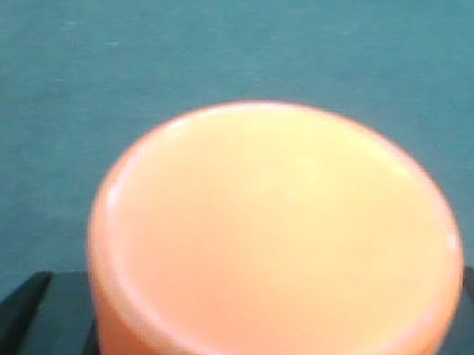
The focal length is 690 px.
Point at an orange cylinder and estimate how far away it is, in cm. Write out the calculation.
Position in the image: (276, 263)
Edge pixels: (92, 292), (457, 292)
Size in pixels = 457 - 92 = 365 px
Actual size ~ 4.1 cm
Distance = focal length * actual size / size in pixels = 690 * 4.1 / 365 = 7.8 cm
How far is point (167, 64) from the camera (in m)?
0.497
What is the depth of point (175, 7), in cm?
53.2
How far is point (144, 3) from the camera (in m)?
0.534
